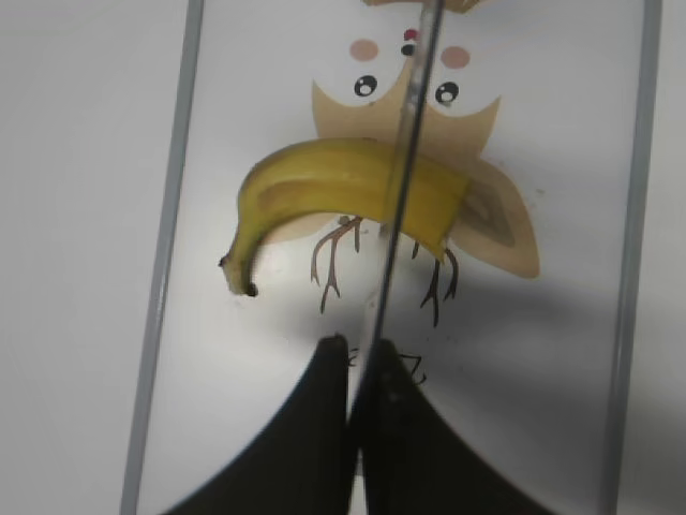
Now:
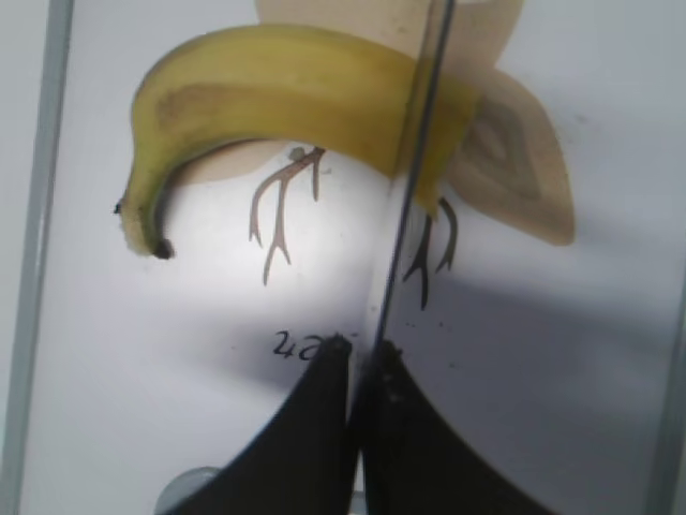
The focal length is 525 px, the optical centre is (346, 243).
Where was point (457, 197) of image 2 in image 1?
[457, 248]
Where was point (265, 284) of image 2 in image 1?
[322, 313]
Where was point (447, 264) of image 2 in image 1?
[451, 294]
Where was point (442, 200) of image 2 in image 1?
[446, 250]
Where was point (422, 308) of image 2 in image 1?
[434, 326]
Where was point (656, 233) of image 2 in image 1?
[598, 269]
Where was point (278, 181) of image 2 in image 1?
[330, 240]
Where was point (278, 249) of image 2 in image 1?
[331, 287]
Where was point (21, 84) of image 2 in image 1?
[151, 177]
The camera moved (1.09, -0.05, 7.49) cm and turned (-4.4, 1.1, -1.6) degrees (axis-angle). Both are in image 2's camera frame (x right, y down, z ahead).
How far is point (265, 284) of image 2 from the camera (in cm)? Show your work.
Match in image 1: (322, 313)
Lens distortion: small
Corrected for the turn = (322, 313) rotated by (4.4, -1.1, 1.6) degrees = (311, 272)
Parallax in x = 311 − 265 = 46 px
Pixels from centre = 311 − 346 = -35 px
Depth = (focal length × move right − pixels from centre × move ahead) / parallax = (525 × 1.09 − (-35) × 7.49) / 46 = (572.25 − (-262.15)) / 46 = 834.4 / 46 = 18.1 cm
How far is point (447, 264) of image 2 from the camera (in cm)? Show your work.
Match in image 1: (451, 294)
Lens distortion: small
Corrected for the turn = (451, 294) rotated by (4.4, -1.1, 1.6) degrees = (439, 256)
Parallax in x = 439 − 447 = -8 px, too small to triangulate
Depth by eye ≈ 17.5 cm
